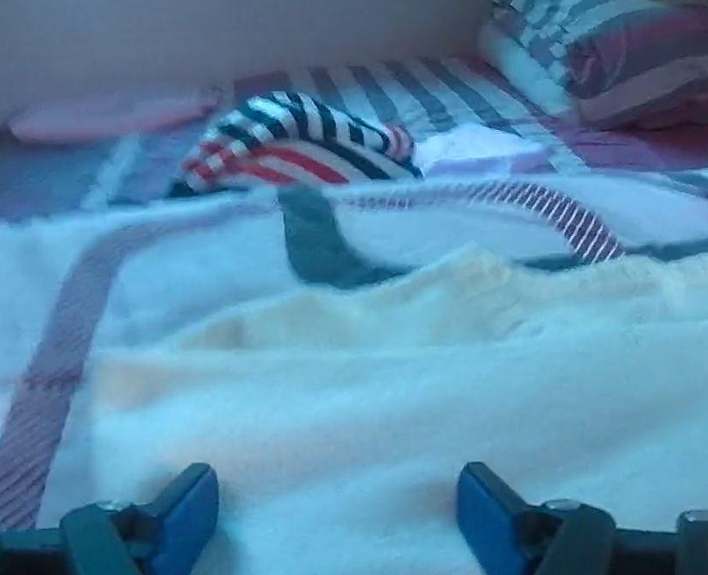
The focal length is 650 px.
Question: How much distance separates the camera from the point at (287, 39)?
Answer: 1673 mm

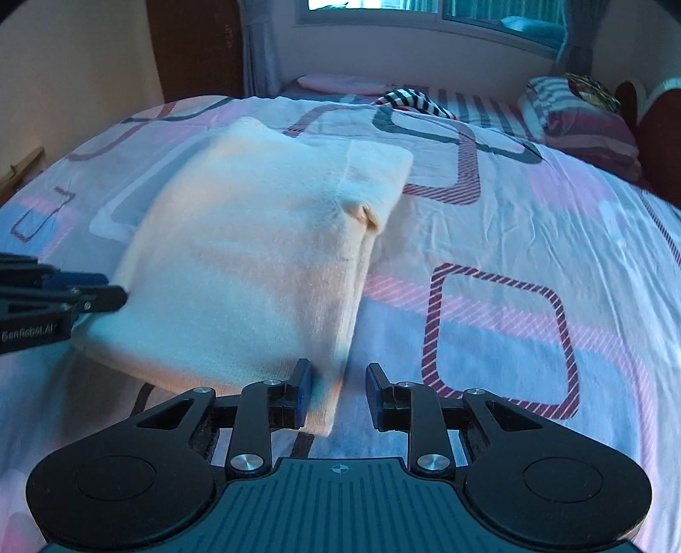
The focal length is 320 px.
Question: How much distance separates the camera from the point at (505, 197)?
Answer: 273 mm

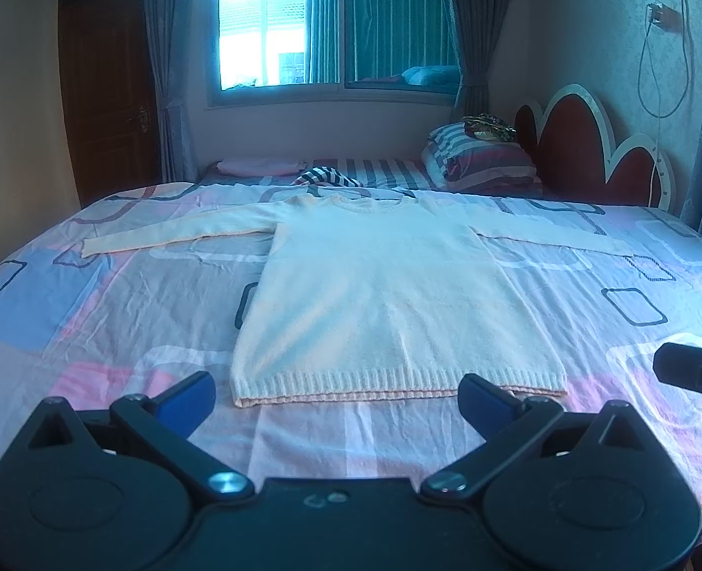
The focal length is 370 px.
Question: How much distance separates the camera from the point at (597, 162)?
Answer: 1339 mm

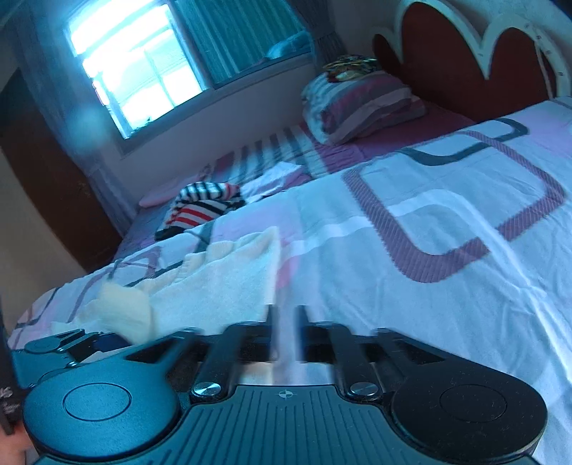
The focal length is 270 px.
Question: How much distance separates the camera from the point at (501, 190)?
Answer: 220 mm

